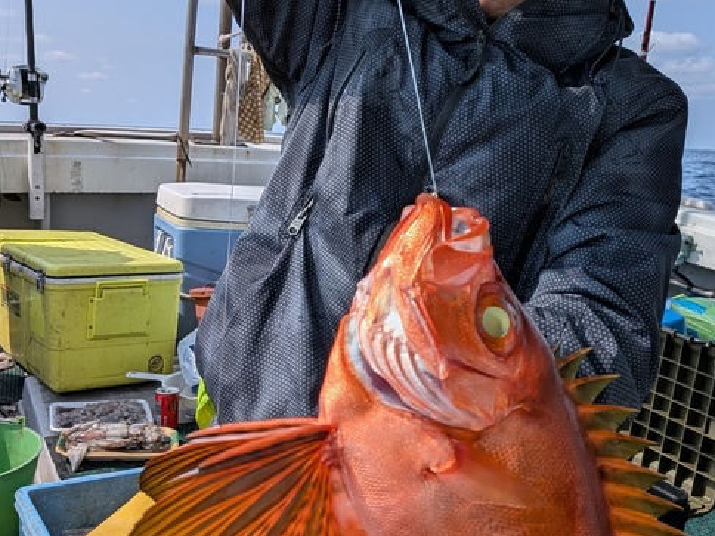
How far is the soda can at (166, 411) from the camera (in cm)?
245.0
